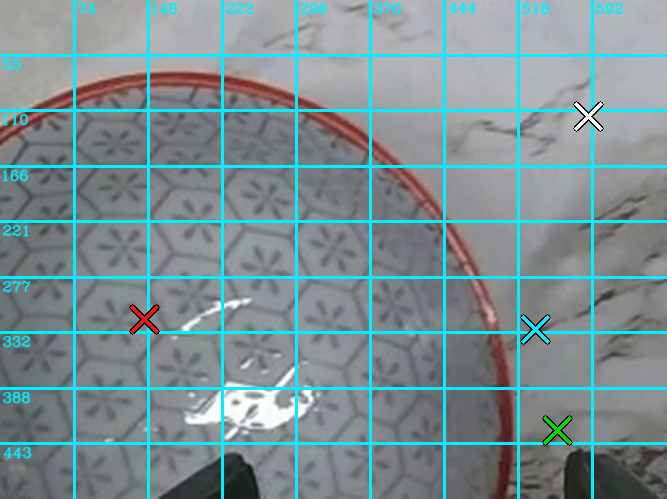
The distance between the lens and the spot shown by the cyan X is 21.4 cm.
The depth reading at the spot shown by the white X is 21.2 cm.
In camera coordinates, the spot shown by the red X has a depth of 21.5 cm.
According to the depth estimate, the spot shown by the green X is 21.3 cm from the camera.
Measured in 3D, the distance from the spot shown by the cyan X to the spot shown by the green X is 2.3 cm.
